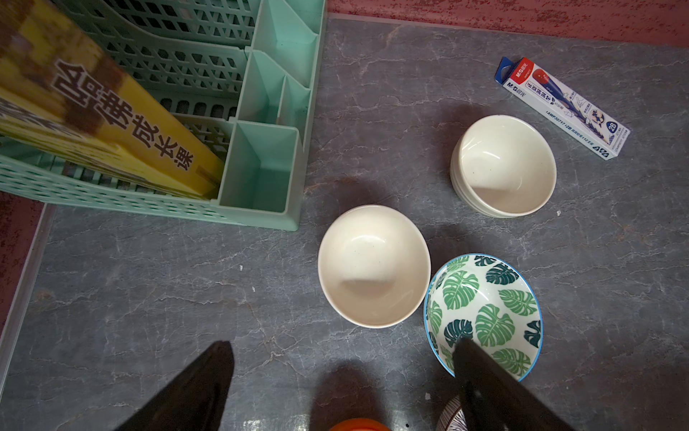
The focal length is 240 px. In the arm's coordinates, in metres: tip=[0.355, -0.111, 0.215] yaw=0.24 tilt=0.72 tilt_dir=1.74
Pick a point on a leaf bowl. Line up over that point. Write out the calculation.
Leaf bowl: at (479, 302)
Spot straight below the gripper: (333, 308)
Offset right in the picture ≈ 0.178 m
Offset up in the picture ≈ -0.001 m
Picture right, in the arm's axes = (cos(yaw), sin(yaw)) = (cos(0.24), sin(0.24)) = (0.971, 0.238)
Picture up, in the arm's axes = (-sin(yaw), cos(yaw)) = (-0.238, 0.971)
Move = offset right · picture right + offset up · picture up = 0.178 · (0.971, 0.238) + (-0.001) · (-0.238, 0.971) = (0.173, 0.041) m
Target = tip + move = (0.355, -0.111) + (0.173, 0.041) = (0.528, -0.070) m
Length of the move = √(0.173² + 0.041²) = 0.178 m
Already lined up (within 0.02 m)? 0.178 ≥ 0.02, so no
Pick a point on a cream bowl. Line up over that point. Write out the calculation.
Cream bowl: at (374, 258)
Spot straight below the gripper: (333, 308)
Offset right in the picture ≈ 0.051 m
Offset up in the picture ≈ 0.049 m
Picture right, in the arm's axes = (cos(yaw), sin(yaw)) = (cos(0.24), sin(0.24)) = (0.971, 0.238)
Picture up, in the arm's axes = (-sin(yaw), cos(yaw)) = (-0.238, 0.971)
Move = offset right · picture right + offset up · picture up = 0.051 · (0.971, 0.238) + 0.049 · (-0.238, 0.971) = (0.038, 0.060) m
Target = tip + move = (0.355, -0.111) + (0.038, 0.060) = (0.393, -0.051) m
Length of the move = √(0.038² + 0.060²) = 0.071 m
Already lined up (within 0.02 m)? 0.071 ≥ 0.02, so no
